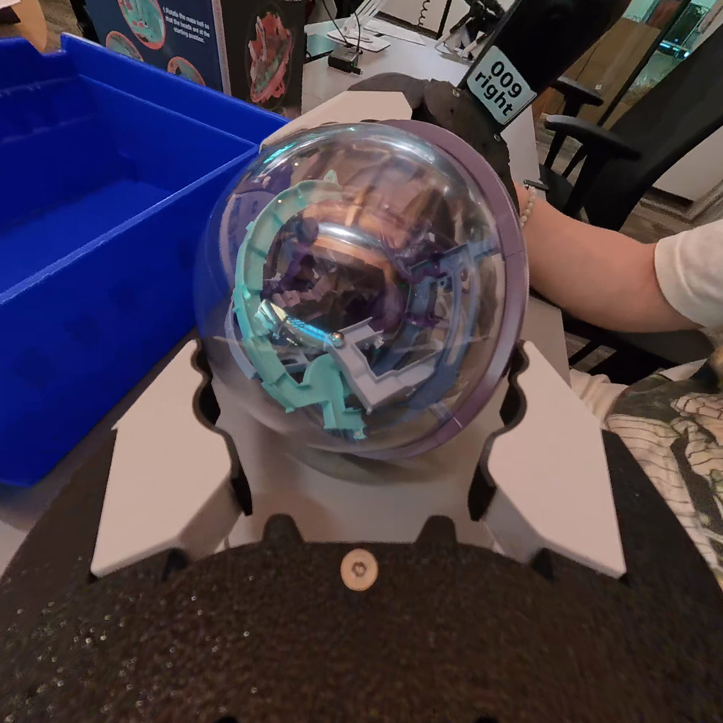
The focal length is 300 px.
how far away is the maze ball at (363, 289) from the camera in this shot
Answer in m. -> About 0.111 metres.
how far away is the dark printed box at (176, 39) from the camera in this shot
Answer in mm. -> About 315 millimetres.
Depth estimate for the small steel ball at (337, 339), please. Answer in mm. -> About 110 millimetres.
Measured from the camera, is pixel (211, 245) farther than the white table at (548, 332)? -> No.
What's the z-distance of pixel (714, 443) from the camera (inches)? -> About 9.3 inches.
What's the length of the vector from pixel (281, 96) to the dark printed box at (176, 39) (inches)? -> About 5.3 inches.
